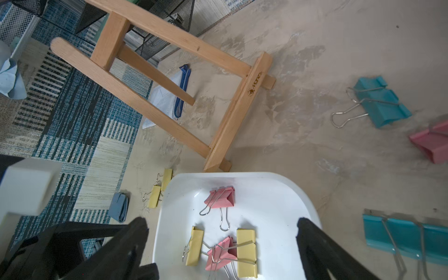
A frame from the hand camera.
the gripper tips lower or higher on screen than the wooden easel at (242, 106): lower
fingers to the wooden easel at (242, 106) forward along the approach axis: 6.6 inches
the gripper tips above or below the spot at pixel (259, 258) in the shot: above
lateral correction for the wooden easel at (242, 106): right
